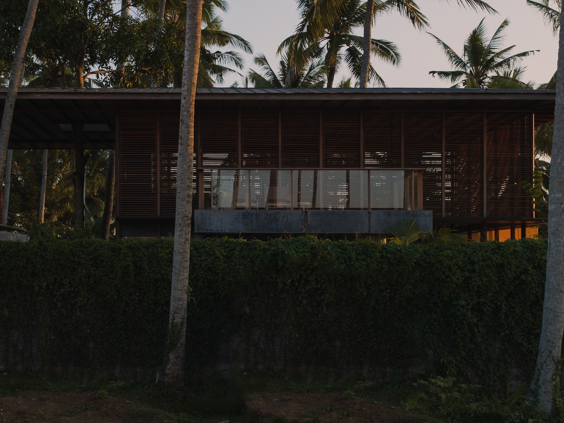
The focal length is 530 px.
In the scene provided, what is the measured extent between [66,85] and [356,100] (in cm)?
1354

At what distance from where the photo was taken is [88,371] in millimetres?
10050

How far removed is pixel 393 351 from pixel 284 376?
207cm

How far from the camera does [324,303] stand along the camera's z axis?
391 inches

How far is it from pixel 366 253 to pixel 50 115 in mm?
11624

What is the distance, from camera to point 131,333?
10057 mm

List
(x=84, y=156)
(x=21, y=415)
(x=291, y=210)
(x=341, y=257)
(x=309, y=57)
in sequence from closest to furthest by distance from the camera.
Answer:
1. (x=21, y=415)
2. (x=341, y=257)
3. (x=291, y=210)
4. (x=84, y=156)
5. (x=309, y=57)

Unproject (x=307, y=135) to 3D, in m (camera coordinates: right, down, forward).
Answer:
(0.75, -2.22, 15.59)

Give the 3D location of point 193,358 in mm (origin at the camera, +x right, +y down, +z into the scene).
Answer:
(-1664, 2769, 10011)

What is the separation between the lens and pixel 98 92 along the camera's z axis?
13.8 metres

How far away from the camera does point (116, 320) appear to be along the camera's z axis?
10.1 m

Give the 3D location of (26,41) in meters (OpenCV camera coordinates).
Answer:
(-6.54, -4.35, 13.64)

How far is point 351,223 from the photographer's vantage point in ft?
41.7

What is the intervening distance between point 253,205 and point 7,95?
22.2 ft

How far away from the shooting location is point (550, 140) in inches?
1264

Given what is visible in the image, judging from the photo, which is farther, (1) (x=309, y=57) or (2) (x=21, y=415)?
(1) (x=309, y=57)

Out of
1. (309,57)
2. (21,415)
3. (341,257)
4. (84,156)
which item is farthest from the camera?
(309,57)

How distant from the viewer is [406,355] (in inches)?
387

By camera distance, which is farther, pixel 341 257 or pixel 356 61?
pixel 356 61

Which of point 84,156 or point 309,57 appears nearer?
point 84,156

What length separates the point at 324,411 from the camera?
848 cm

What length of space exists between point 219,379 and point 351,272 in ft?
10.4

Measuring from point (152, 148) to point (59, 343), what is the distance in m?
6.78
